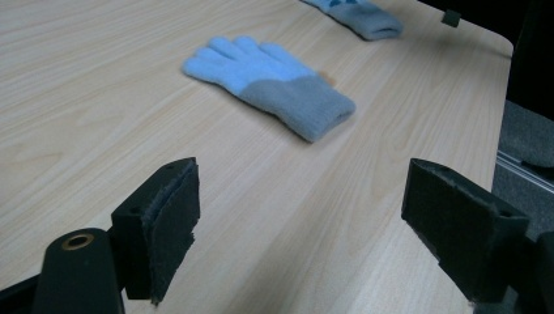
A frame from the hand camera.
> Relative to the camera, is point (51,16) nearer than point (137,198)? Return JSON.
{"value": false}
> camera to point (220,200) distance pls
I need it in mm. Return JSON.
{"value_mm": 164}
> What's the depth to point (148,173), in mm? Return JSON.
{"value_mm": 167}
